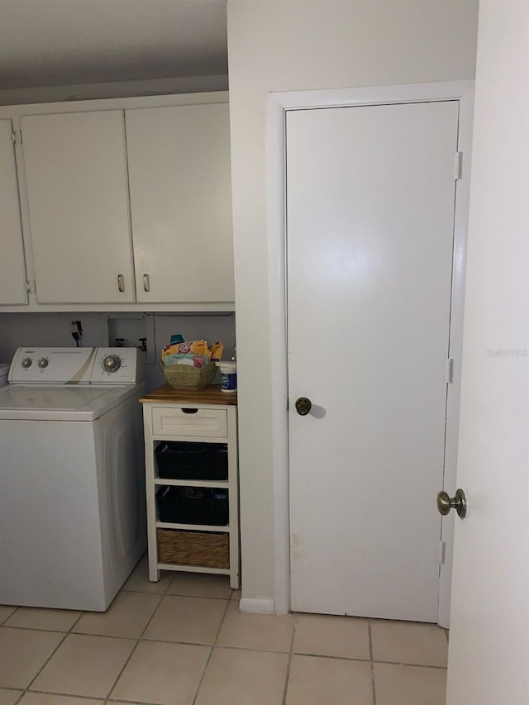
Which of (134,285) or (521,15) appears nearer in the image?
(521,15)

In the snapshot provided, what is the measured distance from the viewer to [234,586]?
7.41ft

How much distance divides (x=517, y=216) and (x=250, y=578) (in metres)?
1.82

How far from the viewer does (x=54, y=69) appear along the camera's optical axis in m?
2.39

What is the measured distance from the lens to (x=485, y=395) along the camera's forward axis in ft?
3.09

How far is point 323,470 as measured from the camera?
79.2 inches

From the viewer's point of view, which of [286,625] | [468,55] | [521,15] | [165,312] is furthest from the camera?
[165,312]

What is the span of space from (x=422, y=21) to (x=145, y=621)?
97.9 inches

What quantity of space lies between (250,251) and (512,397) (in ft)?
4.12

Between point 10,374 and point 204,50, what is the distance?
1.78m

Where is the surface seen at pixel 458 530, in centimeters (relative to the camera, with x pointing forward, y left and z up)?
(112, -43, -39)

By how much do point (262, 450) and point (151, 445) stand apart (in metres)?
0.53

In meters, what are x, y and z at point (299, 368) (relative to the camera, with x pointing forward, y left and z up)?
(1.96, -0.14, -0.06)

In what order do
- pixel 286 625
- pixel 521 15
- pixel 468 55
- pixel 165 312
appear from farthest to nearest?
pixel 165 312
pixel 286 625
pixel 468 55
pixel 521 15

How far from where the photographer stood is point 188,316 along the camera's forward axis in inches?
105

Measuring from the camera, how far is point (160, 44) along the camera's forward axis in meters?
2.13

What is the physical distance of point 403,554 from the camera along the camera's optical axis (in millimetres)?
2020

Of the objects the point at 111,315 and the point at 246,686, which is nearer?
the point at 246,686

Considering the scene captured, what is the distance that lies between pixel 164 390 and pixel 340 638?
1.25m

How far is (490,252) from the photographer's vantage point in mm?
917

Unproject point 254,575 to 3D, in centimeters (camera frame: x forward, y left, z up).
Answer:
(212, 4, -93)

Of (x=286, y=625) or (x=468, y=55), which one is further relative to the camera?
(x=286, y=625)

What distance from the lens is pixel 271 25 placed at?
1785 millimetres
